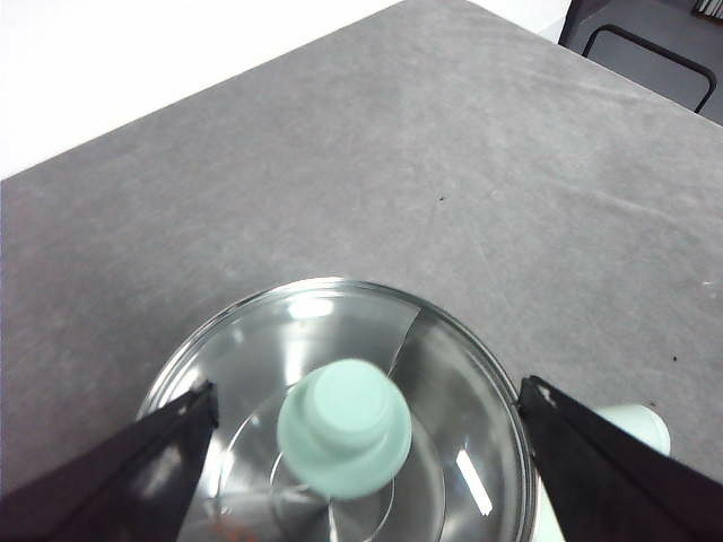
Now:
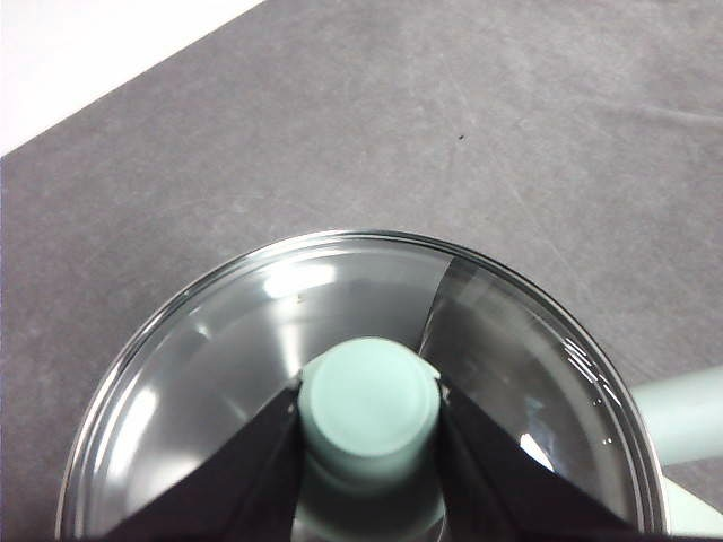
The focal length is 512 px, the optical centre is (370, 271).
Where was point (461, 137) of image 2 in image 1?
[441, 198]
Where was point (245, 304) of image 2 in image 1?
[265, 324]
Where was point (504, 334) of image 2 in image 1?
[454, 367]
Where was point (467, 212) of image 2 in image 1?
[439, 264]
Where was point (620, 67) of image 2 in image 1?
[581, 156]
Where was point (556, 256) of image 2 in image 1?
[508, 310]
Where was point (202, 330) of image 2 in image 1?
[237, 339]
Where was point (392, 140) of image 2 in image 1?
[383, 194]
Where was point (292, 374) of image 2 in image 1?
[297, 379]
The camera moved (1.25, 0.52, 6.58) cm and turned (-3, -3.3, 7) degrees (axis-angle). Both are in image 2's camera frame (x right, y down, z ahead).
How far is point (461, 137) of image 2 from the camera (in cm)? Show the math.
Match in image 1: (441, 198)
Lens distortion: small
Corrected for the turn = (441, 198) rotated by (3, 3.3, -7) degrees = (461, 160)
Disparity in y = 160 − 137 = 23 px
Pixels from centre = 160 − 271 = -111 px
Depth = (focal length × move down − pixels from centre × move ahead) ÷ disparity = (512 × 0.52 − (-111) × 6.58) ÷ 23 = (266.24 − (-730.38)) ÷ 23 = 996.62 ÷ 23 = 43.3 cm
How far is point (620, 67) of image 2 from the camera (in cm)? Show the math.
Match in image 1: (581, 156)
Lens distortion: small
Corrected for the turn = (581, 156) rotated by (3, 3.3, -7) degrees = (602, 96)
Disparity in y = 96 − 67 = 29 px
Pixels from centre = 96 − 271 = -175 px
Depth = (focal length × move down − pixels from centre × move ahead) ÷ disparity = (512 × 0.52 − (-175) × 6.58) ÷ 29 = (266.24 − (-1151.5)) ÷ 29 = 1417.74 ÷ 29 = 48.9 cm
